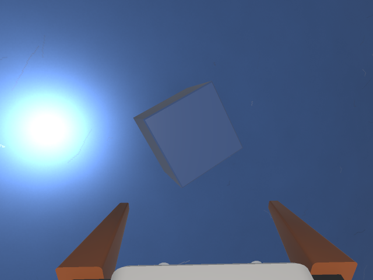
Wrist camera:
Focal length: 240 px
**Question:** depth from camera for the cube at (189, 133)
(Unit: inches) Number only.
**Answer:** 4.6

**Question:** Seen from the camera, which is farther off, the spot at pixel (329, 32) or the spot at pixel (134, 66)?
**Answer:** spot at pixel (329, 32)

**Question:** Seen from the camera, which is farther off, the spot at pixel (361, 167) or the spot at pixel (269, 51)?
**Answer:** spot at pixel (361, 167)

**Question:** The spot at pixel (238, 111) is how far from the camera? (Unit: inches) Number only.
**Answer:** 6.6

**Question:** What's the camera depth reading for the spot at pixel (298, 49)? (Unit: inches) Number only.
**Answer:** 7.1

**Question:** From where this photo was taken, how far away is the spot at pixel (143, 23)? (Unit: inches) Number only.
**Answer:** 5.6

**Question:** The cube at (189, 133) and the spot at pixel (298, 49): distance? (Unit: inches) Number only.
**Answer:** 4.7

